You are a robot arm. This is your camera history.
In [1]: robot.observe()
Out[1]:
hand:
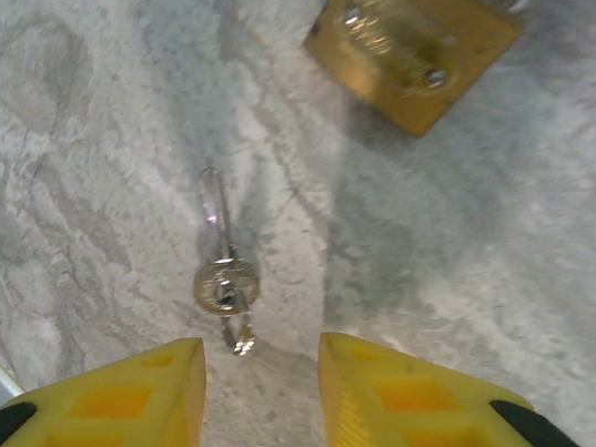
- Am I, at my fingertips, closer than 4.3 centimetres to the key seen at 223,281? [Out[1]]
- yes
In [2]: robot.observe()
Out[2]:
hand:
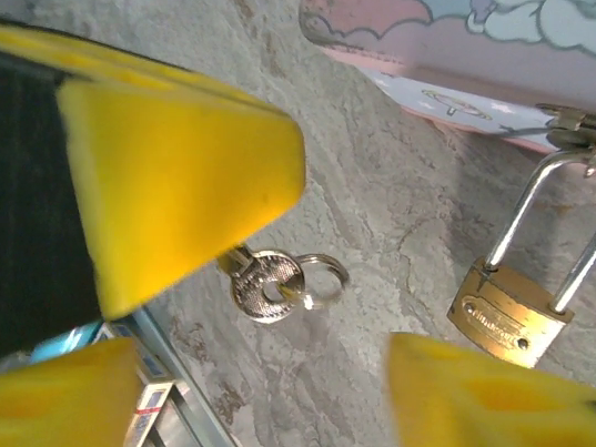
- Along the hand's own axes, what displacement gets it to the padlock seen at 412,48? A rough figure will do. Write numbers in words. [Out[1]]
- two centimetres right, six centimetres up and one centimetre forward
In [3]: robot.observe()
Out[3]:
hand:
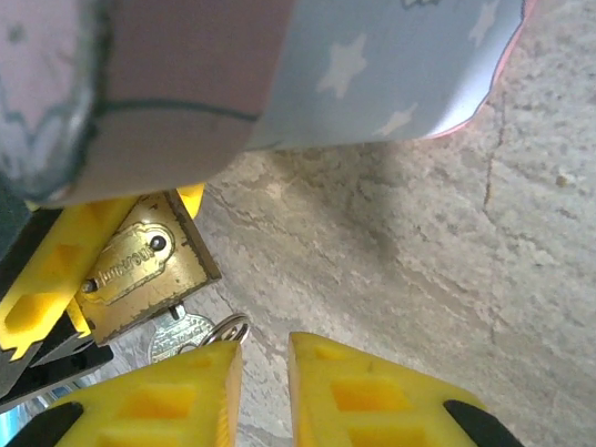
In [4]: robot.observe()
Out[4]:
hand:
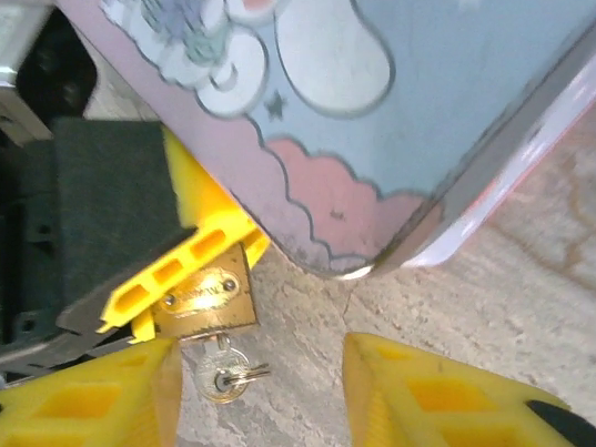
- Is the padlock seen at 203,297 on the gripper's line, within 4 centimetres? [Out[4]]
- yes
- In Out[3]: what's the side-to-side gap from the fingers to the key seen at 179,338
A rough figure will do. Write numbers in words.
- three centimetres left
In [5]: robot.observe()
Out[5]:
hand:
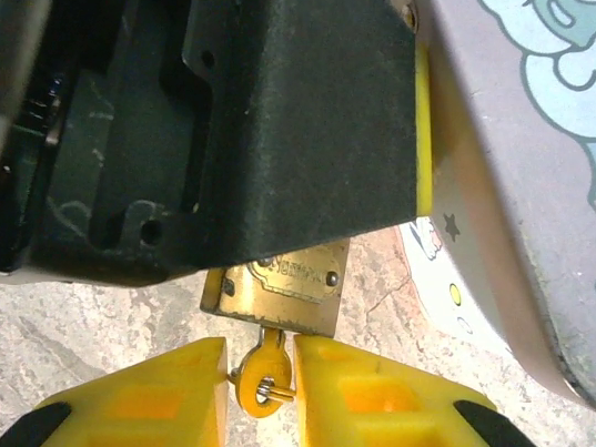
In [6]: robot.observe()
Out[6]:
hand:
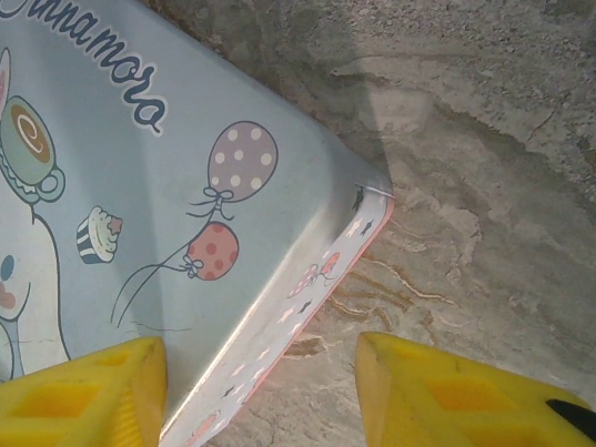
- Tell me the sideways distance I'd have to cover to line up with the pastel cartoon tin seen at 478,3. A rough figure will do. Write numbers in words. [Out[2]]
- five centimetres right
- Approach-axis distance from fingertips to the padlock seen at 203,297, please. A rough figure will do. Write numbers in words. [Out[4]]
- three centimetres
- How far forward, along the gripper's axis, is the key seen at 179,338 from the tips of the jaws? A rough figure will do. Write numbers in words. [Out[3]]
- five centimetres
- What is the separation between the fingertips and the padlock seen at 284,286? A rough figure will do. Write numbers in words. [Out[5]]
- two centimetres
